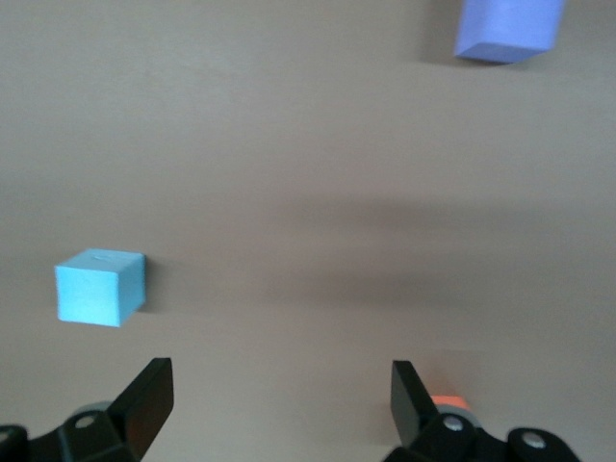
Facing the same way as the lens, would the sky-blue block at (99, 283) be off to your left or right?
A: right
B: left

B

Looking from the bottom of the picture upward, is the sky-blue block at (99, 283) seen later than the blue block at (501, 31)?
A: no
B: yes

A

Is the gripper's left side, from the camera's view, the side facing the blue block at (501, 31)?
A: no
B: yes

A

In the camera image, the blue block at (501, 31) is absent from which side of the sky-blue block at (99, 283): right or left?
A: left
B: right

A

If the photo is revealed on screen with an upward wipe, which of the blue block at (501, 31) or the sky-blue block at (99, 283) shows up first?
A: the sky-blue block
B: the blue block

A

